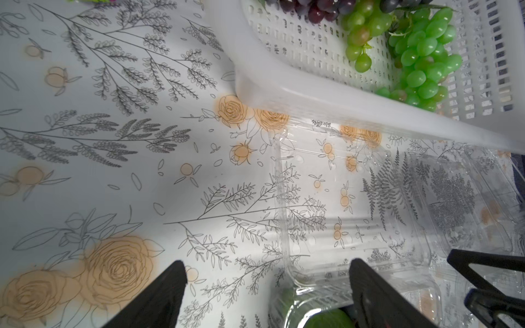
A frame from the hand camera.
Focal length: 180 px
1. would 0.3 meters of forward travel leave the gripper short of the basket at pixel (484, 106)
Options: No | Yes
No
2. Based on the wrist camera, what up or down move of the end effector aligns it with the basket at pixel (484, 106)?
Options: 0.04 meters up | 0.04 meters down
0.04 meters up
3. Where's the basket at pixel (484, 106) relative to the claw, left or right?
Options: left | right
right
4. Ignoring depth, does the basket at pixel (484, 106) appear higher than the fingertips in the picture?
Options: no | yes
yes
